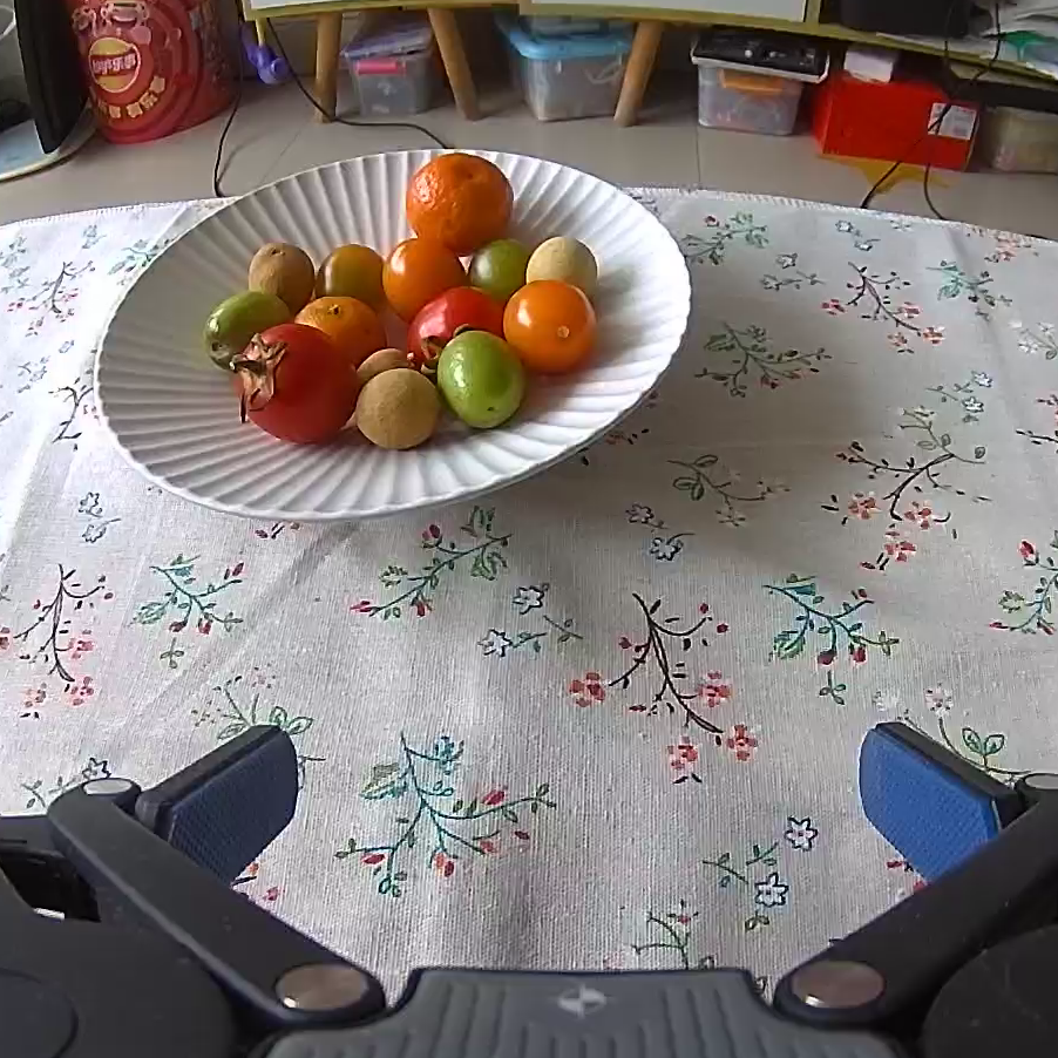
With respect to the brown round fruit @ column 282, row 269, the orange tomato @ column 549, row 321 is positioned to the right in the frame.
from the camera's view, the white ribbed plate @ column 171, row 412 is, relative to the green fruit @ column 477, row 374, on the left.
